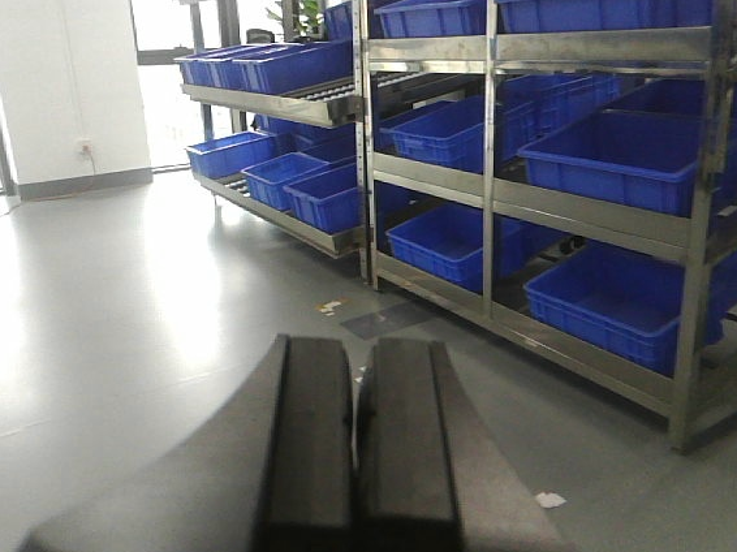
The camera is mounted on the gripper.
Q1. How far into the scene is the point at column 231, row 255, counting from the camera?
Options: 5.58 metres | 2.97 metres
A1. 2.97 metres

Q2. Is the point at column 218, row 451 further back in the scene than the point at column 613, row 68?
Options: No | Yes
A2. No

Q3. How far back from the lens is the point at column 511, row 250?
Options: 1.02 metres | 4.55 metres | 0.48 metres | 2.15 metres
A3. 2.15 metres

